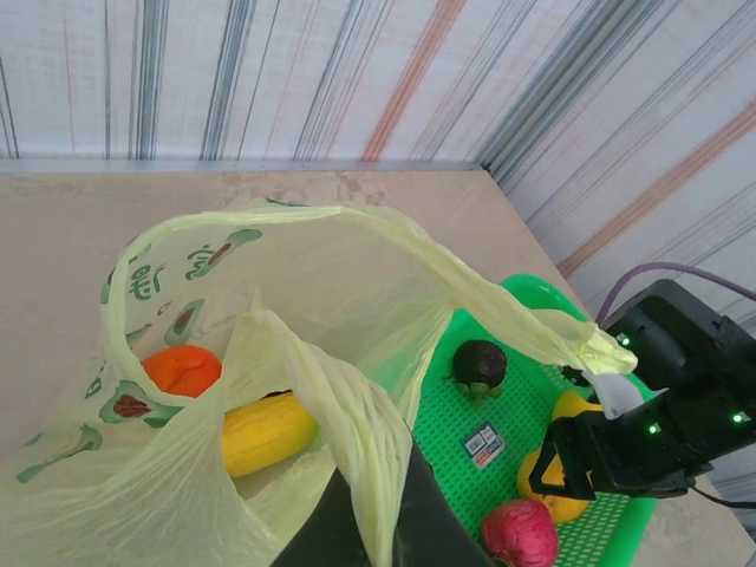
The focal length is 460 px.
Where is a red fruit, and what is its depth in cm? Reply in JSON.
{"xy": [521, 538], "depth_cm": 40.2}
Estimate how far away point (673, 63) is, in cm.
66.9
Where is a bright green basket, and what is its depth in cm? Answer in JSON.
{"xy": [605, 536], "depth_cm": 42.8}
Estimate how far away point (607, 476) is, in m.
0.36
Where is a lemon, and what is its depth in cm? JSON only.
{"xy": [565, 510], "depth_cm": 44.3}
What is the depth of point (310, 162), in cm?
70.8
